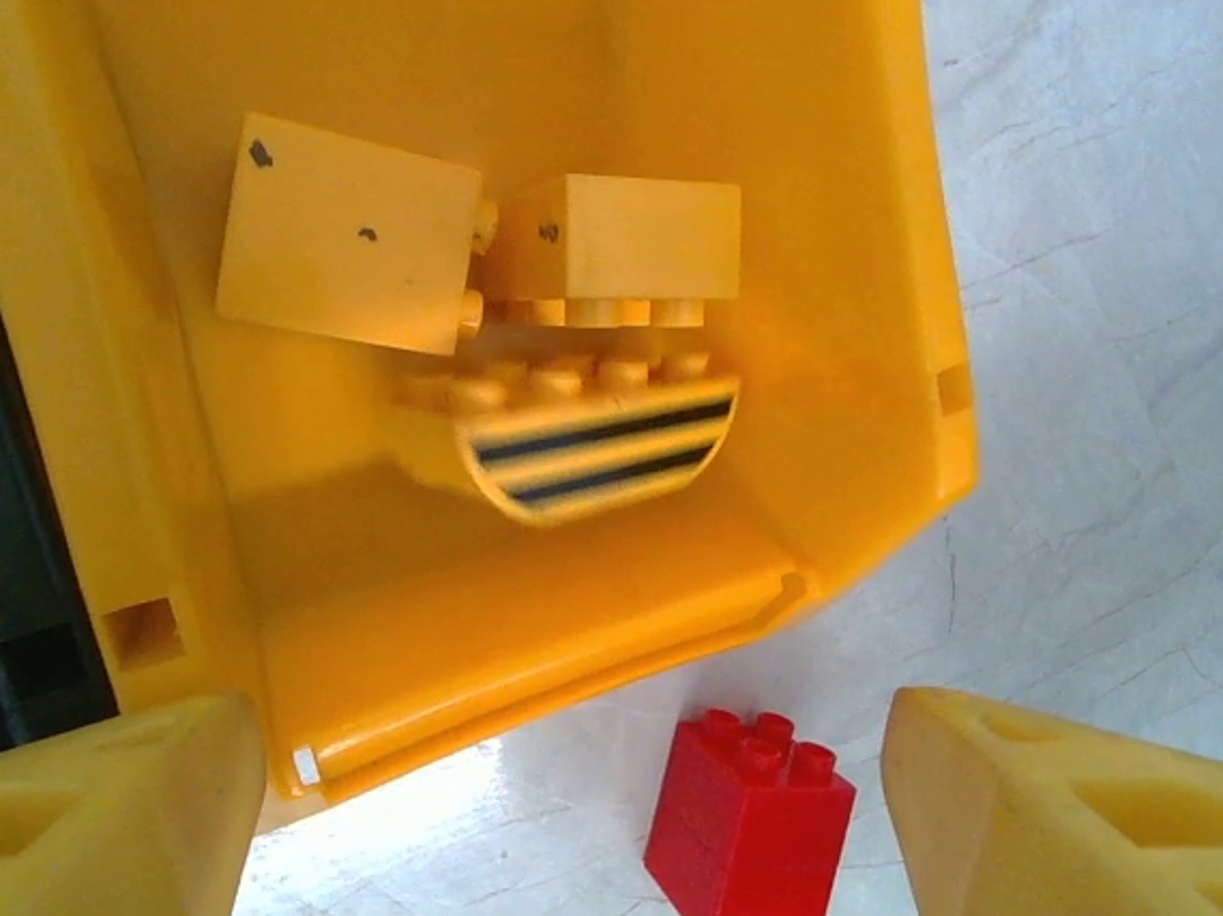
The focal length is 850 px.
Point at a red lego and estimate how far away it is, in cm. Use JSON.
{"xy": [754, 809], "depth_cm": 18.2}
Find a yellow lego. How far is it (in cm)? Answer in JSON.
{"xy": [352, 232], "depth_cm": 13.3}
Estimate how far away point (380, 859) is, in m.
0.186
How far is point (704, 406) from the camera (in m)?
0.141
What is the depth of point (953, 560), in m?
0.235
